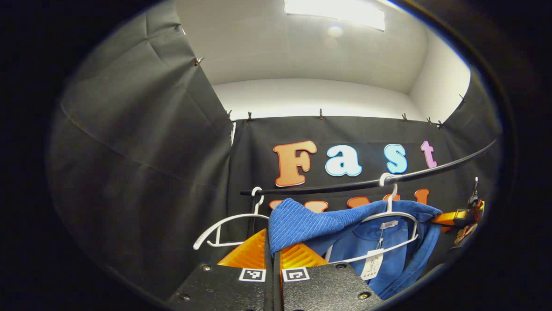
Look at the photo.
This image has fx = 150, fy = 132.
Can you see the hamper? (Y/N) N
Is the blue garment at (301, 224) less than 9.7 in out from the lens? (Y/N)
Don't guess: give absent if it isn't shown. Y
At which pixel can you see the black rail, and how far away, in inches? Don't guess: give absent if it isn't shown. (347, 186), 11 in
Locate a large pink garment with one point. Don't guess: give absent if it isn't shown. absent
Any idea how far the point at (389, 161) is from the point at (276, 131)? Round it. 33 in
